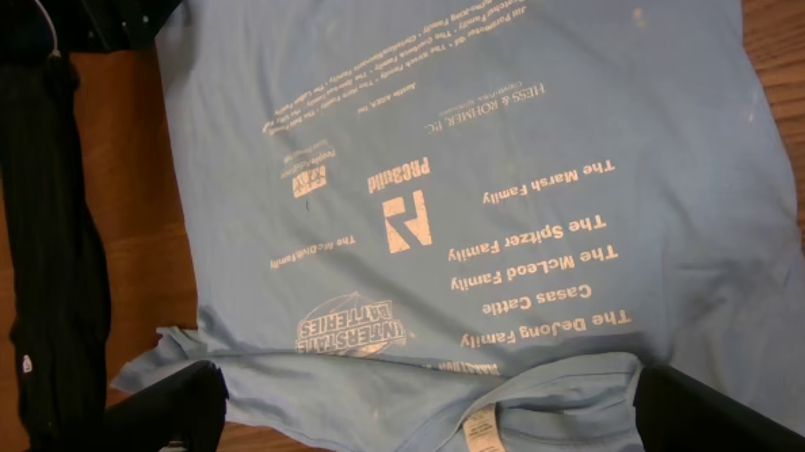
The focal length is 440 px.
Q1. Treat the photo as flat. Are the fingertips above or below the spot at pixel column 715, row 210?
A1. The fingertips appear below the spot at pixel column 715, row 210 in the photo.

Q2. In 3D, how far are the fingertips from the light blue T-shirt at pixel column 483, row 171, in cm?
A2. Looks like 22.6 cm.

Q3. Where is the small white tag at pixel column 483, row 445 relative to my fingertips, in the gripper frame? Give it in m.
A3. The TCP reaches the small white tag at pixel column 483, row 445 after a tool-frame translation of 0.034 m to the right, 0.180 m down and 0.129 m forward.

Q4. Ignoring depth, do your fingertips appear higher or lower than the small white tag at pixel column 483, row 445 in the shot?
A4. The fingertips are higher in the shot.

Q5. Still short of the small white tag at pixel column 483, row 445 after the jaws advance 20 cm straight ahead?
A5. no

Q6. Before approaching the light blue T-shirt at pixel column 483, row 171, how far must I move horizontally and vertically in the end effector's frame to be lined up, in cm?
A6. You'd move 3.6 cm to the right and 2.1 cm down.

